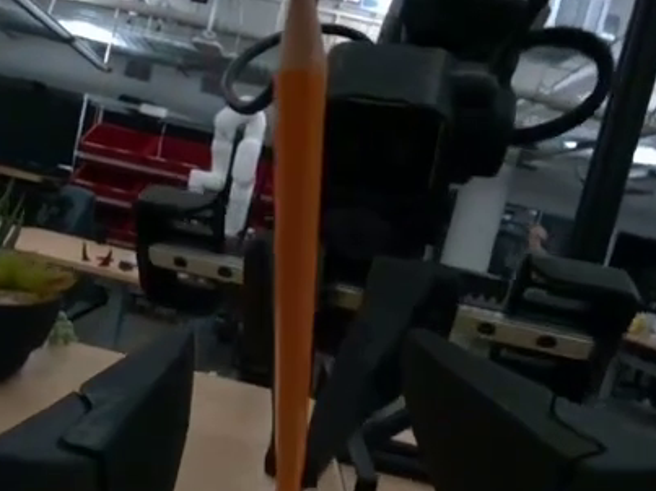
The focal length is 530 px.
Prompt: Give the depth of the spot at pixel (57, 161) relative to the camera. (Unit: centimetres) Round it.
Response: 411 cm

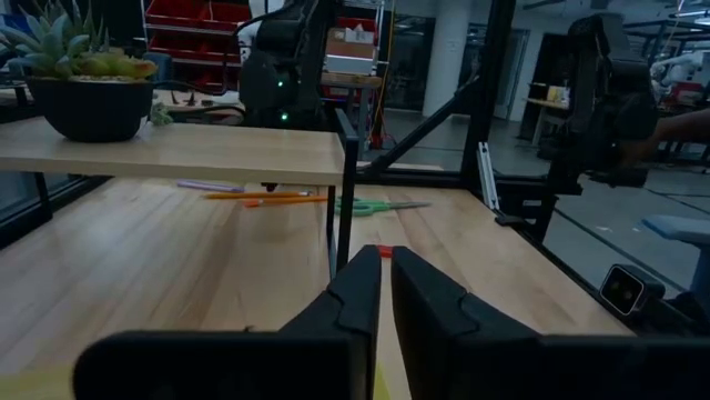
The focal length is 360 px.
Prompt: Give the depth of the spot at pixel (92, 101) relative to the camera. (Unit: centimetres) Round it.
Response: 32 cm

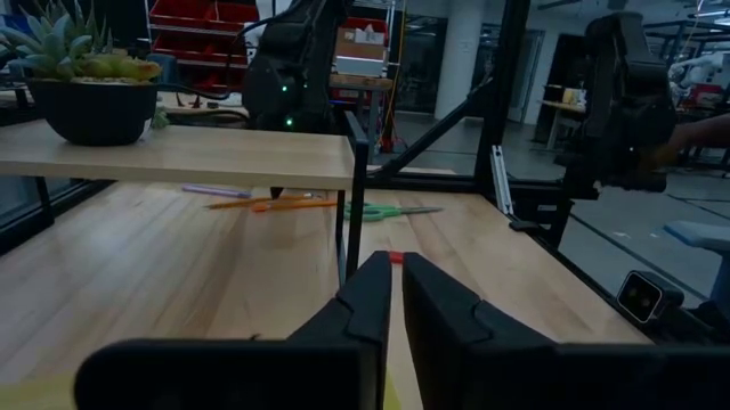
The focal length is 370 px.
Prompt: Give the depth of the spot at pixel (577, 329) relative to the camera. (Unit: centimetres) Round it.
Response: 39 cm

